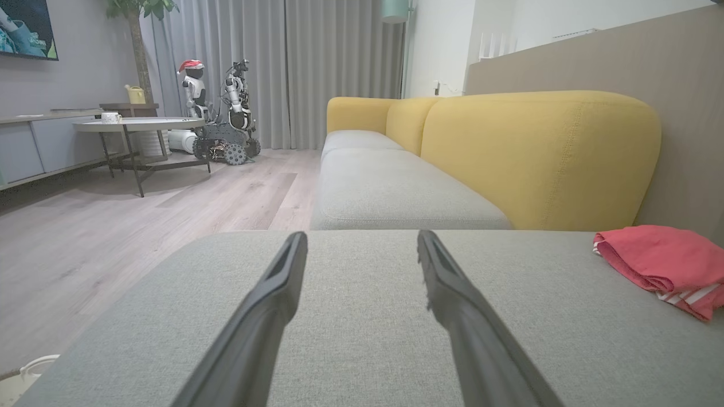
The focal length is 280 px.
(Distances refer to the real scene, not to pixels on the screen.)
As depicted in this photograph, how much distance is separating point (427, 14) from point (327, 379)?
3.108m

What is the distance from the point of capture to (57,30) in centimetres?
193.2

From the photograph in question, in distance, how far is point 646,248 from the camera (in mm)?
417

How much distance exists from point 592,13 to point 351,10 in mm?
2799

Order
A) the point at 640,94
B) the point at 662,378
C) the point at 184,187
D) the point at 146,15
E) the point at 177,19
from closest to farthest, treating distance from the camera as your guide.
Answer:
the point at 662,378 → the point at 640,94 → the point at 184,187 → the point at 146,15 → the point at 177,19

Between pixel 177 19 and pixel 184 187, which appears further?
pixel 177 19

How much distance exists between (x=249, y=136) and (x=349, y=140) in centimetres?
148.5

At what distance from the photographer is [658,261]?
1.277ft

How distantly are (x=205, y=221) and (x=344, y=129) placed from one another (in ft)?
6.006

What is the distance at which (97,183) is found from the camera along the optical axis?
6.410ft

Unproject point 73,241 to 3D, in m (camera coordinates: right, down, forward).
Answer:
(-1.313, 0.169, 1.200)

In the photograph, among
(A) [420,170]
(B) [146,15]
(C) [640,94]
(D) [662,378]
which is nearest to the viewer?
(D) [662,378]

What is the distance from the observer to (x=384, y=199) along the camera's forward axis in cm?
80.9

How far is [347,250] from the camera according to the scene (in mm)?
473

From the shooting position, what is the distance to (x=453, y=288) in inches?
3.05

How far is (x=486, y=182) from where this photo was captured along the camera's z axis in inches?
39.34

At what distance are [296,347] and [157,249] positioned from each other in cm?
121.3

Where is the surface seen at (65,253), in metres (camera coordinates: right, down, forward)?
(-1.249, 0.207, 1.105)

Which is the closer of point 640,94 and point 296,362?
point 296,362

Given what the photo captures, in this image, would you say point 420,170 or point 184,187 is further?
point 184,187

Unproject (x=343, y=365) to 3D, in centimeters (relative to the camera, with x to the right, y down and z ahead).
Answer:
(-1.8, 15.8, 26.5)

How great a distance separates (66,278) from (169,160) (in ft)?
7.086

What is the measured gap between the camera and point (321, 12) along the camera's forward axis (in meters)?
3.306
